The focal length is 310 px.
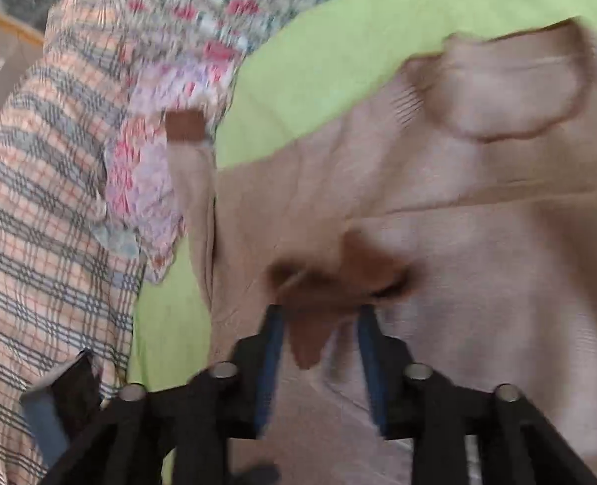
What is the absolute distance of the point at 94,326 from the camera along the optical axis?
1.584 ft

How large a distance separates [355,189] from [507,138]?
0.105 metres

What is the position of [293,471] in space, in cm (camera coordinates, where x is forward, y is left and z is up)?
(15.6, 0.6, -14.6)

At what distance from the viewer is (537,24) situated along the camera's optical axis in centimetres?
10.9

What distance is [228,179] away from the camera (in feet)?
1.216

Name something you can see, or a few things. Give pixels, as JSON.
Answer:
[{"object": "brown cuff", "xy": [322, 285]}]

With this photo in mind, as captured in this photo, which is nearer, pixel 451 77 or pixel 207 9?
pixel 451 77

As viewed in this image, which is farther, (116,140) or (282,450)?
(116,140)

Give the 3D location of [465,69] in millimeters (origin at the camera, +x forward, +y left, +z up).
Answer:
(145, -101, 106)

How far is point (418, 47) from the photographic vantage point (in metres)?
0.185

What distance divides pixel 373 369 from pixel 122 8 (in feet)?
2.147

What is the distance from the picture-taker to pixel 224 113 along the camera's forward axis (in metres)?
0.482

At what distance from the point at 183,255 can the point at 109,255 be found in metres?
0.245

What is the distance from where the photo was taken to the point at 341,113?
0.787 ft

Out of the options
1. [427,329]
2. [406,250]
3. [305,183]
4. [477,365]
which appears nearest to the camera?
[477,365]

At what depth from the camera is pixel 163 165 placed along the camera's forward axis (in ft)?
1.640

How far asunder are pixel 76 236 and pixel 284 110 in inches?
19.31

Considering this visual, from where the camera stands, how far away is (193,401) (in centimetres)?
6.6
